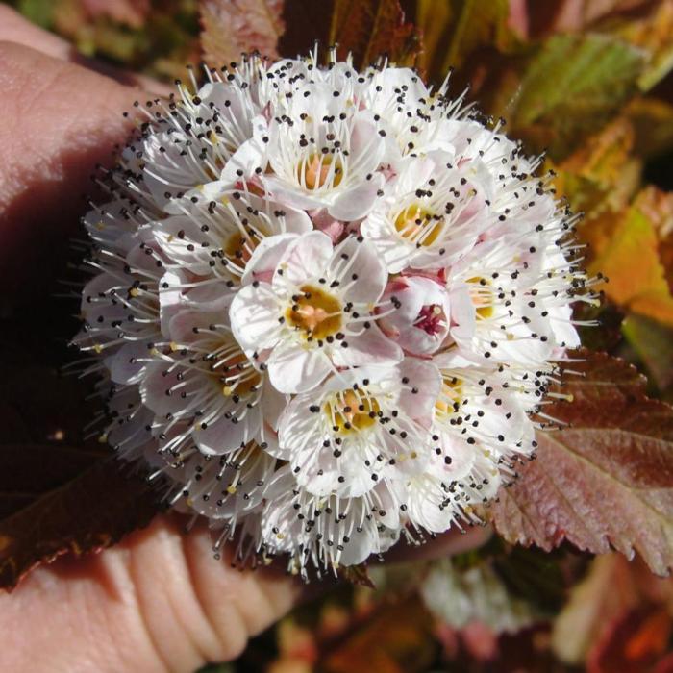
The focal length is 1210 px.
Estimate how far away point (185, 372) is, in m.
0.11
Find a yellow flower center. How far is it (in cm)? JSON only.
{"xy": [314, 312], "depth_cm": 11.0}
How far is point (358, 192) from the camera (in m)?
0.11
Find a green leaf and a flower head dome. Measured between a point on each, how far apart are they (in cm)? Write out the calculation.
Green leaf: pixel (574, 89), depth: about 14.4 cm
Flower head dome: pixel (325, 305), depth: about 11.0 cm
Gap in the image plane: about 4.0 cm
Depth gap = 14.4 - 11.0 = 3.4 cm
Straight-line distance = sqrt(gap in the image plane^2 + depth gap^2) = sqrt(4.0^2 + 3.4^2) = 5.2 cm
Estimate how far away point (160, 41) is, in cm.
17.7
